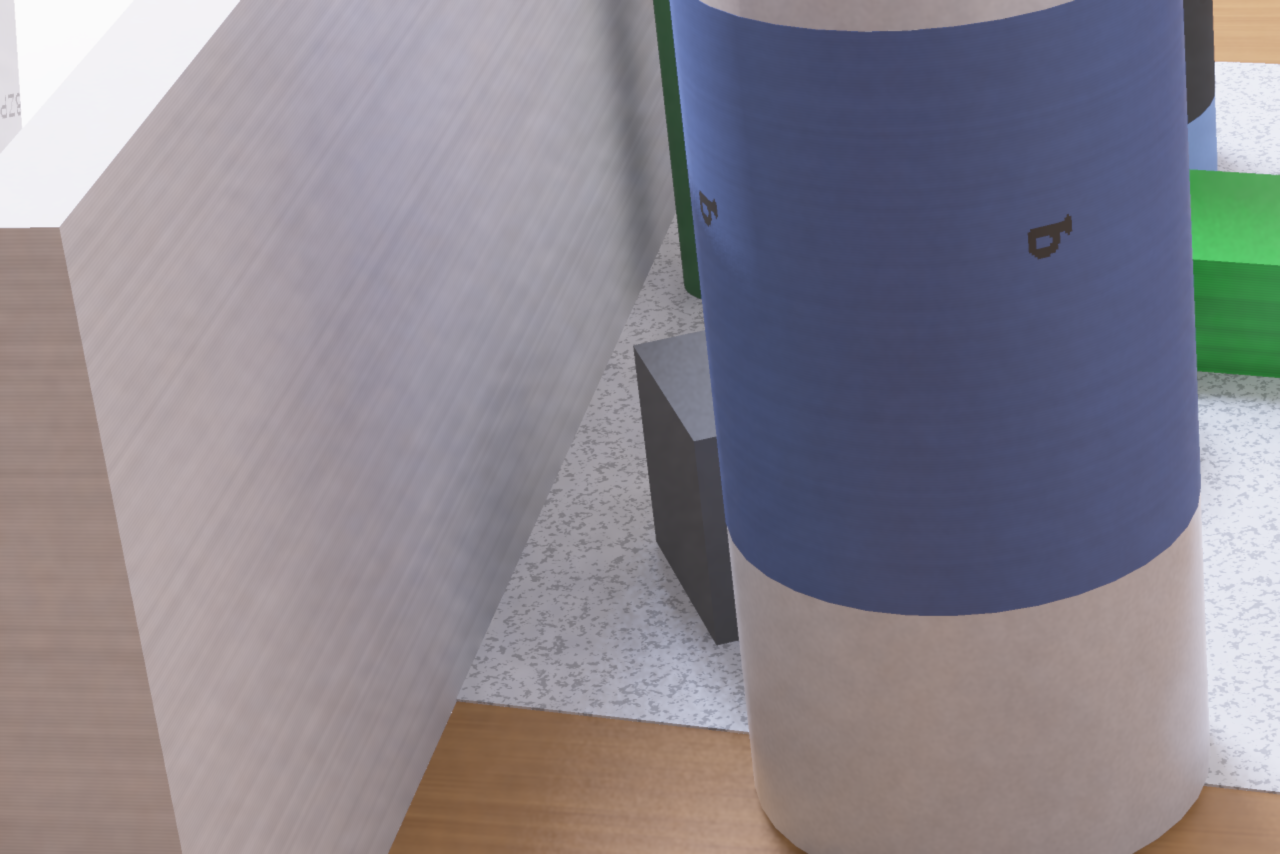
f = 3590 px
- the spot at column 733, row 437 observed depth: 43.9cm
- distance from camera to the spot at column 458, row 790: 48.1cm
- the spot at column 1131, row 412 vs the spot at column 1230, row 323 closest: the spot at column 1131, row 412
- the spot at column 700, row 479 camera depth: 49.5cm
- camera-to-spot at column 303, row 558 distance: 43.5cm
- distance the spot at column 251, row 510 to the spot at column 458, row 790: 7.8cm
